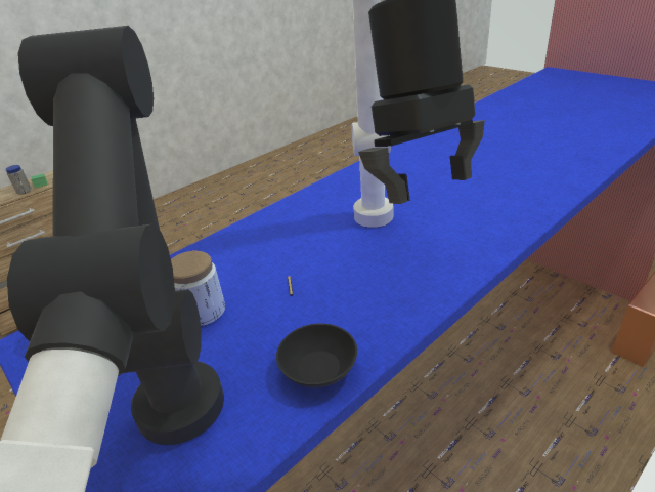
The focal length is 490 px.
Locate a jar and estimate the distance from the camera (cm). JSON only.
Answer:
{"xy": [200, 282], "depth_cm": 76.2}

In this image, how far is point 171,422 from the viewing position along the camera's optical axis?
0.614 m

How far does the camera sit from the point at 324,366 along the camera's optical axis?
710mm

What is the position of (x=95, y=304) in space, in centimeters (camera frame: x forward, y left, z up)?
(36.2, 17.2, -4.4)

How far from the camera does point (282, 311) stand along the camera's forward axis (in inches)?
32.42

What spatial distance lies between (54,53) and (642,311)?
1813mm

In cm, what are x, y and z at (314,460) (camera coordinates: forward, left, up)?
(154.3, 4.1, -67.9)

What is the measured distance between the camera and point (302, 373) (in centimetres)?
70.2

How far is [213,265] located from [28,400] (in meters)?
0.481

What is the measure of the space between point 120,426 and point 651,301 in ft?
5.635

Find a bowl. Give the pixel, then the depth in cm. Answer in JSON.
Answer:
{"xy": [316, 355], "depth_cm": 72.9}

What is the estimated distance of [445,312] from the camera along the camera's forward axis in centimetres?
78.9

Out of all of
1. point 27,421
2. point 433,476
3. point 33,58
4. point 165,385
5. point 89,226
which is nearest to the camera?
point 27,421

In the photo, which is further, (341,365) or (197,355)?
(341,365)

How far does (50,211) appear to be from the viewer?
2.134 meters

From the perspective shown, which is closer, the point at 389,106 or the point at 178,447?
the point at 389,106

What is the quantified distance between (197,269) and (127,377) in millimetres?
190

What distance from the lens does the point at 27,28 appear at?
2356 mm

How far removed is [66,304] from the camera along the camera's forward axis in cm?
35.7
